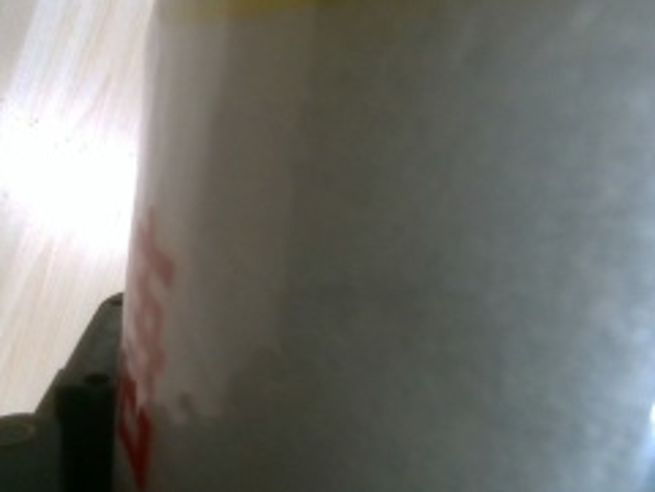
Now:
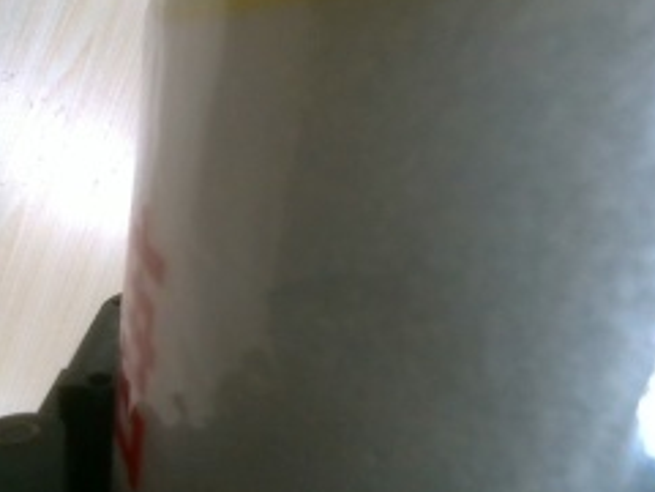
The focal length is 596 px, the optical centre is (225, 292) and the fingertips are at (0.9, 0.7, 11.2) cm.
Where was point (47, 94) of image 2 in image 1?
[70, 134]
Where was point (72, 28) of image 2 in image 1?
[90, 69]
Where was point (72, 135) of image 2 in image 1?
[94, 170]
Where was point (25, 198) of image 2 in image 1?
[53, 237]
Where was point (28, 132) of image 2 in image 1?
[53, 173]
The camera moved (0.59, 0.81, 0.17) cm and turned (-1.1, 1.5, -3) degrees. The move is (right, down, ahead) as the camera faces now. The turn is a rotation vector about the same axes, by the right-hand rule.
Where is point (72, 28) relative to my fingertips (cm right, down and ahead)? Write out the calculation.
Match in image 1: (90, 69)
Lens distortion: small
Without the rotation = (90, 69) rotated by (1.1, -1.5, 3) degrees = (85, 47)
Parallax in y = 47 - 28 = 19 px
Pixels from centre = 47 - 292 = -245 px
Depth = (focal length * move down - pixels from centre * move ahead) / parallax = (596 * 0.81 - (-245) * 0.17) / 19 = (482.76 - (-41.65)) / 19 = 524.41 / 19 = 27.6 cm
Right of the camera = (x - centre x) * depth / focal length = (72 - 225) * 27.6 / 596 = -7.1 cm
Down from the camera = (y - centre y) * depth / focal length = (28 - 292) * 27.6 / 596 = -12.2 cm
From the fingertips = (right, down, depth) - fingertips = (-7.1, -12.2, 27.6) - (0.9, 0.7, 11.2) = (-8.0, -12.9, 16.4) cm
Between the fingers? no
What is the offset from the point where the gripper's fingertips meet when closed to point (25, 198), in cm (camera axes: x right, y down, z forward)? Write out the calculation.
Match in image 1: (53, 237)
Lens distortion: small
Without the rotation = (53, 237) rotated by (1.1, -1.5, 3) degrees = (39, 216)
Parallax in y = 216 - 198 = 18 px
Pixels from centre = 216 - 292 = -76 px
Depth = (focal length * move down - pixels from centre * move ahead) / parallax = (596 * 0.81 - (-76) * 0.17) / 18 = (482.76 - (-12.92)) / 18 = 495.68 / 18 = 27.5 cm
Right of the camera = (x - centre x) * depth / focal length = (25 - 225) * 27.5 / 596 = -9.2 cm
Down from the camera = (y - centre y) * depth / focal length = (198 - 292) * 27.5 / 596 = -4.3 cm
From the fingertips = (right, down, depth) - fingertips = (-9.2, -4.3, 27.5) - (0.9, 0.7, 11.2) = (-10.1, -5.0, 16.3) cm
Between the fingers? no
